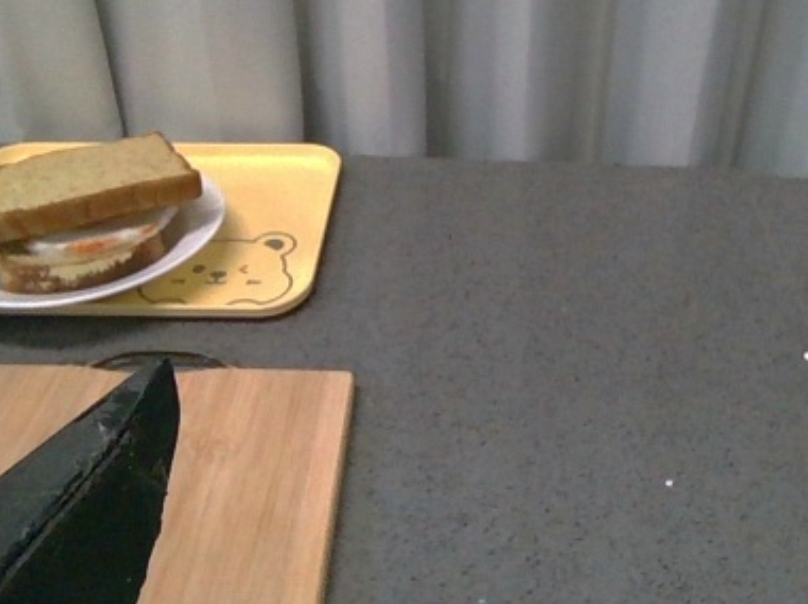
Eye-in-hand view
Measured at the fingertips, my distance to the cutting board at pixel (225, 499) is 34.8 cm.
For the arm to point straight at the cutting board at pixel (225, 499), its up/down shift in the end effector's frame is 26.2 cm down.
